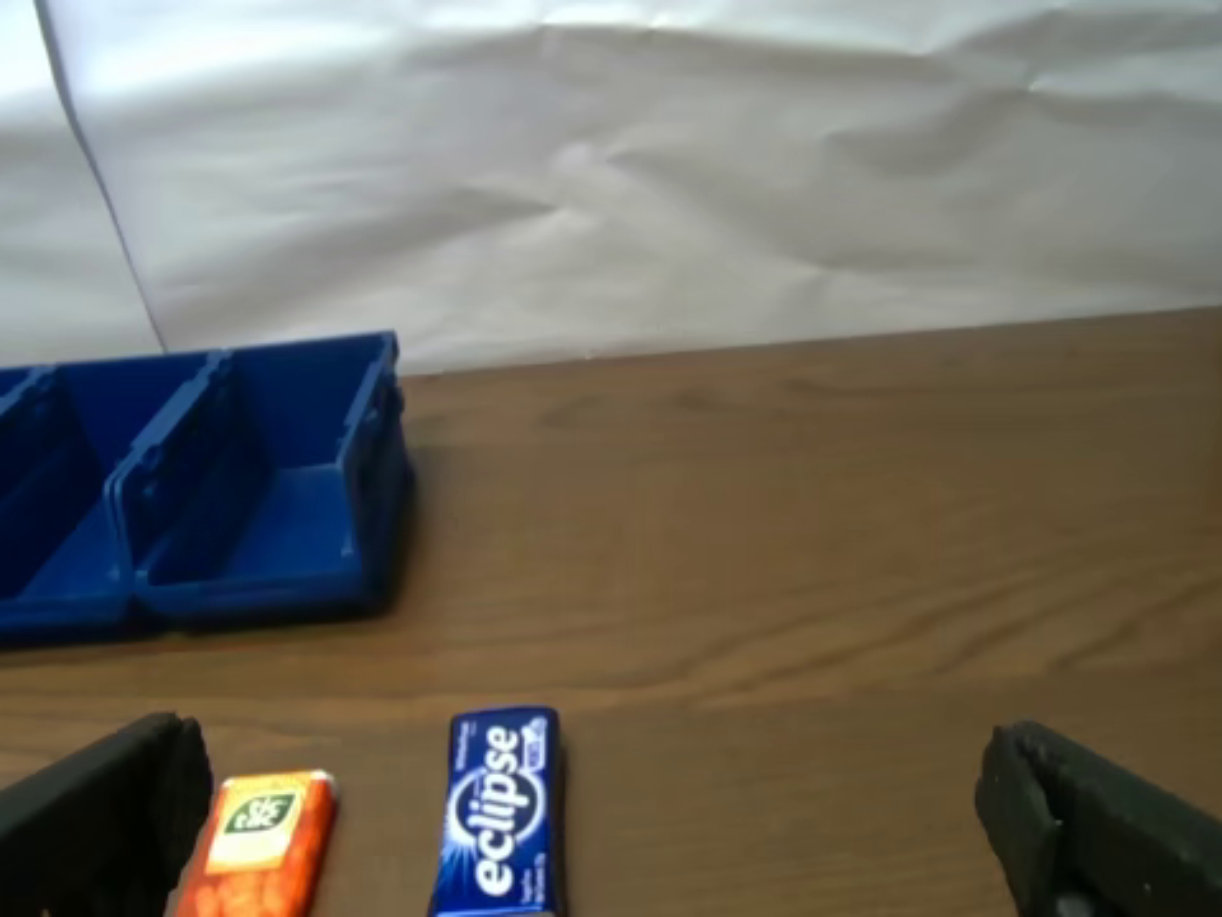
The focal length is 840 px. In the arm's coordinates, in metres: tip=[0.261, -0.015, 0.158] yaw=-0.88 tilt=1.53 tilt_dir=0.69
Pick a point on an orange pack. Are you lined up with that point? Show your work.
Orange pack: pixel (263, 836)
Going straight down, the gripper lands: below the image
Offset right in the image: about -0.122 m
Offset up in the image: about 0.096 m
Image right, in the arm's axes = (cos(yaw), sin(yaw)) = (cos(-0.88), sin(-0.88)) = (0.637, -0.771)
Image up, in the arm's axes = (-sin(yaw), cos(yaw)) = (0.771, 0.637)
Move = offset right * image right + offset up * image up = -0.122 * (0.637, -0.771) + 0.096 * (0.771, 0.637) = (-0.004, 0.155) m
New position = tip + move = (0.261, -0.015) + (-0.004, 0.155) = (0.257, 0.140) m
Distance to move = sqrt((-0.004)^2 + 0.155^2) = 0.155 m
Lined up (within 0.02 m)? 0.155 >= 0.02, so no
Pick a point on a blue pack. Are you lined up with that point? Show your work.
Blue pack: pixel (497, 813)
Going straight down, the gripper lands: below the image
Offset right in the image: about -0.045 m
Offset up in the image: about 0.097 m
Image right, in the arm's axes = (cos(yaw), sin(yaw)) = (cos(-0.88), sin(-0.88)) = (0.637, -0.771)
Image up, in the arm's axes = (-sin(yaw), cos(yaw)) = (0.771, 0.637)
Move = offset right * image right + offset up * image up = -0.045 * (0.637, -0.771) + 0.097 * (0.771, 0.637) = (0.046, 0.096) m
New position = tip + move = (0.261, -0.015) + (0.046, 0.096) = (0.307, 0.081) m
Distance to move = sqrt(0.046^2 + 0.096^2) = 0.106 m
Lined up (within 0.02 m)? 0.106 >= 0.02, so no
